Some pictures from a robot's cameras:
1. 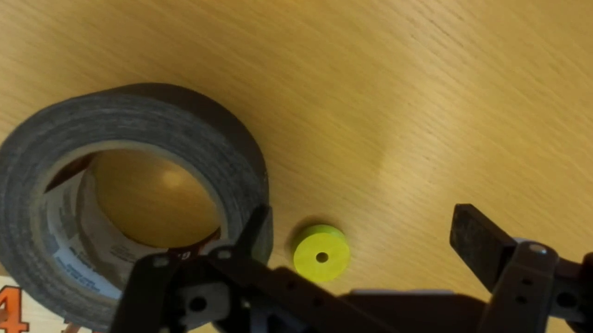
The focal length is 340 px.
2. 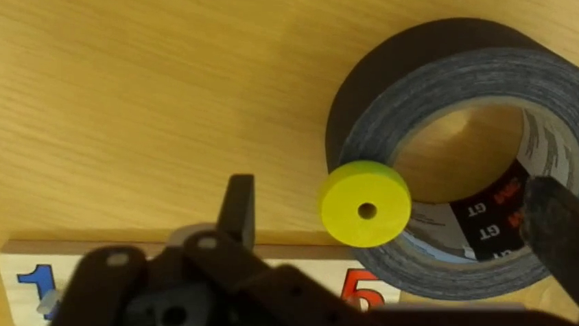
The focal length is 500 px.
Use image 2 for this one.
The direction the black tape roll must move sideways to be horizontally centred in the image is left.
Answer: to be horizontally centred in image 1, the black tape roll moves right.
